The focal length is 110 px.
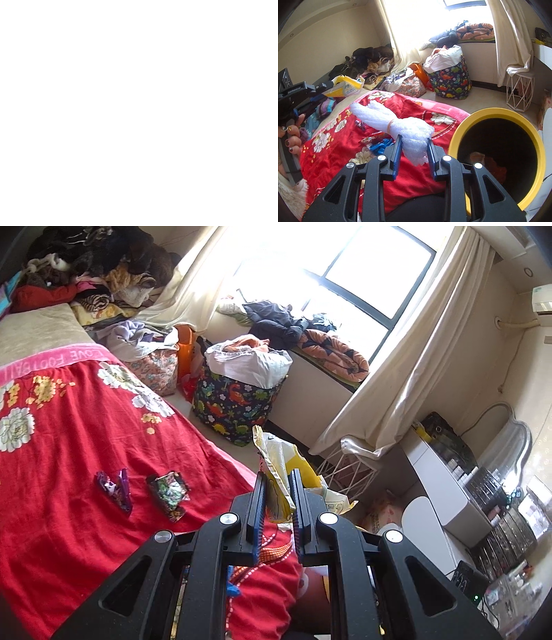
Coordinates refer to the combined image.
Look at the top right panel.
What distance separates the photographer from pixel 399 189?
0.615 feet

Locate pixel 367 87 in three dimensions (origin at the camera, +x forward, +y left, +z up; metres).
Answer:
(1.569, 0.768, 0.395)

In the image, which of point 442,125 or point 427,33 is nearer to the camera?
point 442,125

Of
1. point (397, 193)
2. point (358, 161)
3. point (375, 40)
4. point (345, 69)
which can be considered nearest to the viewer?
point (397, 193)

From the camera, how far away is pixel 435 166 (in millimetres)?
71

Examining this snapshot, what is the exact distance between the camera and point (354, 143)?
1.075 feet

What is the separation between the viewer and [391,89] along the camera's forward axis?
142.3 cm

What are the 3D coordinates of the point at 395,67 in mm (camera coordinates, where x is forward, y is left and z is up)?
(1669, 321, 762)

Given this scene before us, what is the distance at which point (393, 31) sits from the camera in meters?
1.350

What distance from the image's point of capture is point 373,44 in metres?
2.083

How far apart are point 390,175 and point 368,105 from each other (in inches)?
5.72

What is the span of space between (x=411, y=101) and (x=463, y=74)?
3.019 feet

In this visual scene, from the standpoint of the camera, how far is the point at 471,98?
1152 millimetres

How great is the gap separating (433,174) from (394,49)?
2060 millimetres

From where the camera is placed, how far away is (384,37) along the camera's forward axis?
73.63 inches

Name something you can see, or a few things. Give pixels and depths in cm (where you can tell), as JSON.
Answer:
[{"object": "white wire basket", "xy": [519, 92]}, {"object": "white foam net sleeve", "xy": [387, 118]}, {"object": "bag", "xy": [346, 85], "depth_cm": 15.6}, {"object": "yellow-rimmed bin", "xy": [499, 113], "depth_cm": 21.2}]

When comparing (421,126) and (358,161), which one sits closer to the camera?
(421,126)

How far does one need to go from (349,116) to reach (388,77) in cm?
107.1
